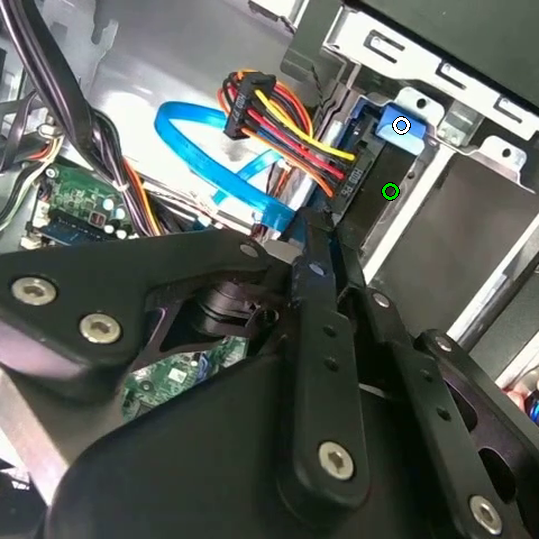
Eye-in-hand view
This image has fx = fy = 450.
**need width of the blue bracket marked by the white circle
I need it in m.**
0.017

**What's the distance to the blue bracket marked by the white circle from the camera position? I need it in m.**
0.155

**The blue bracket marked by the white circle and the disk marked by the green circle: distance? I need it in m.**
0.025

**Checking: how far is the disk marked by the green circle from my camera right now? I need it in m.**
0.168

